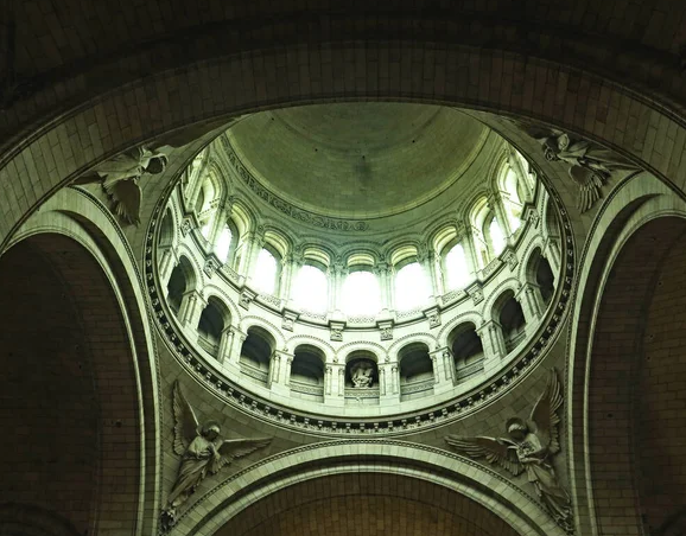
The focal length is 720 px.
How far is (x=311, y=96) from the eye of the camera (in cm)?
1019

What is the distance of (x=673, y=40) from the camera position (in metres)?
8.63

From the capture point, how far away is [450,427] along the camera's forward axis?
703 inches

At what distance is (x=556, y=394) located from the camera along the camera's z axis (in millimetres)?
16337

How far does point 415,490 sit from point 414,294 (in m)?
6.96

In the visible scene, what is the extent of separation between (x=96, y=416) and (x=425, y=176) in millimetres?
14065

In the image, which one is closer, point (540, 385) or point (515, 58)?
point (515, 58)

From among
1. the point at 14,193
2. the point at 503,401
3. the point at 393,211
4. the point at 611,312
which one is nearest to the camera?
the point at 14,193

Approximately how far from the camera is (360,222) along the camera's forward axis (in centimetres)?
2530

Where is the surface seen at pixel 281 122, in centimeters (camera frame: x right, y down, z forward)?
(-219, -520, 2583)

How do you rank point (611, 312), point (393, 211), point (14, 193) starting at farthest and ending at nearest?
point (393, 211), point (611, 312), point (14, 193)

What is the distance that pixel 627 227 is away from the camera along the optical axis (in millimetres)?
12946

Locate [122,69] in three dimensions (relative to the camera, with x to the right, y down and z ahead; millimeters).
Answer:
(-2826, -2552, 9281)

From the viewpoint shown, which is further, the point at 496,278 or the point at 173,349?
the point at 496,278

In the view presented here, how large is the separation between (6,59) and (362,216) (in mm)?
17413

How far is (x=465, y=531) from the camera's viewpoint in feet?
57.2

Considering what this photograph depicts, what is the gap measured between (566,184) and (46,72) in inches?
387

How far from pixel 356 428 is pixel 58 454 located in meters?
7.08

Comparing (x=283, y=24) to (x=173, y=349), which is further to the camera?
(x=173, y=349)

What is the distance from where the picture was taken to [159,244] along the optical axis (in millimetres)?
17485

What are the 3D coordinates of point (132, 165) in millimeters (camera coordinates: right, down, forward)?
(-3531, -1721, 12118)

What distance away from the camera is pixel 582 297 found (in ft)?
48.8

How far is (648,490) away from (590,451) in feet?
4.85
